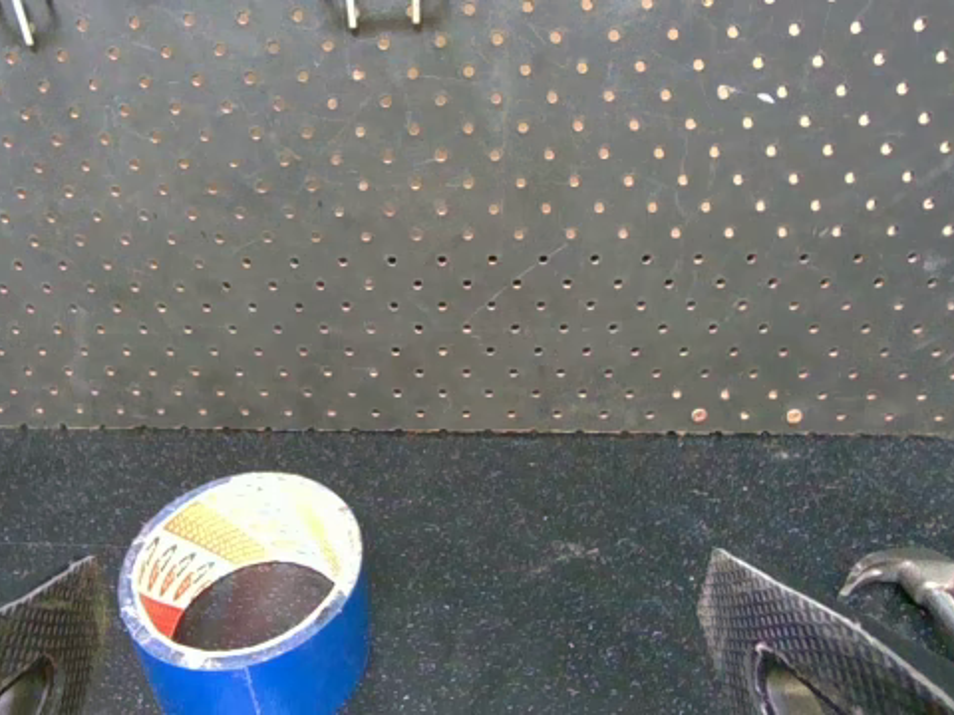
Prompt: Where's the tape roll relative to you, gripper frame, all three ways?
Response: 0.074 m left, 0.150 m down, 0.129 m forward

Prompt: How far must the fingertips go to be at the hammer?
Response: 0.280 m

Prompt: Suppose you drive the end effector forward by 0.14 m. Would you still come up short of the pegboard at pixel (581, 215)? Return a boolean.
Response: True

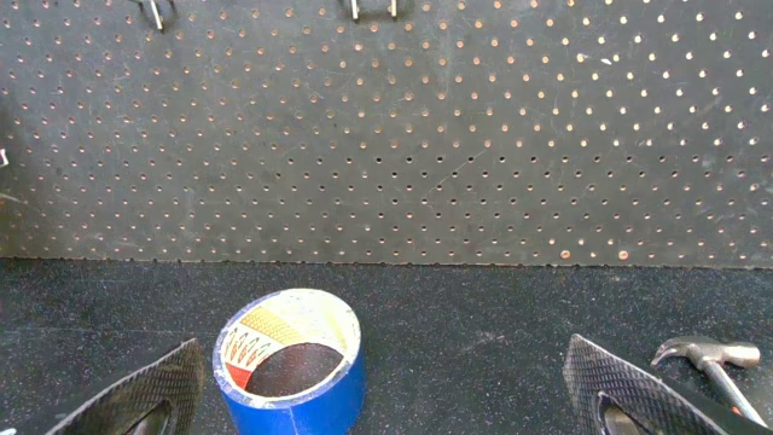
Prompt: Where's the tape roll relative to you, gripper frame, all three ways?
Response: 0.072 m left, 0.152 m down, 0.127 m forward

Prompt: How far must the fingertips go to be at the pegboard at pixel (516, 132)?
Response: 0.262 m

